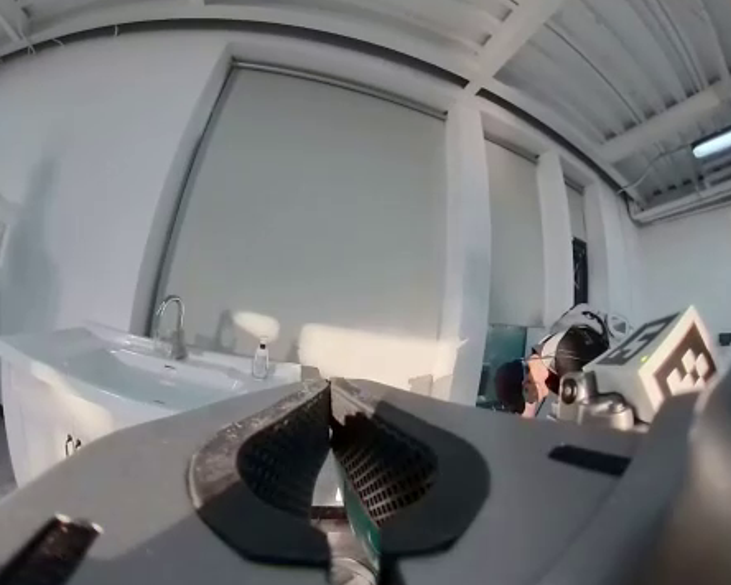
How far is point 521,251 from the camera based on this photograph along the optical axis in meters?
1.717

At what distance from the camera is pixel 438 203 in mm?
1494

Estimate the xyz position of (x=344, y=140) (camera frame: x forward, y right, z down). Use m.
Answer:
(1.308, -0.104, -0.898)

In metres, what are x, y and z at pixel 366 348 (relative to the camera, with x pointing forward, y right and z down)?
(1.274, 0.007, 0.288)

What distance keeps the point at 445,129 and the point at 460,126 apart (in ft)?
0.491

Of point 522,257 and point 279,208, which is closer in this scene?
point 279,208

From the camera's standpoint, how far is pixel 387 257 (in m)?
1.345

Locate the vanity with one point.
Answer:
(107, 384)

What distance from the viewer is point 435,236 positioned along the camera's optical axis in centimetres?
146.4

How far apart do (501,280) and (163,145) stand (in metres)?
2.145

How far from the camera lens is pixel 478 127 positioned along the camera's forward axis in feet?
4.847

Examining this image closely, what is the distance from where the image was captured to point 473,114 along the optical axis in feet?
4.857

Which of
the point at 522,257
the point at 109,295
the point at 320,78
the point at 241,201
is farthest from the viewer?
the point at 522,257

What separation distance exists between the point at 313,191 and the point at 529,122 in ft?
6.447

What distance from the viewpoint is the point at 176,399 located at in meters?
0.699

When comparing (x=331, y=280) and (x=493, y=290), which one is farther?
(x=493, y=290)

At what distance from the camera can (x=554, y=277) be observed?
172.7 centimetres

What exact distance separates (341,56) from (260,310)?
1596mm
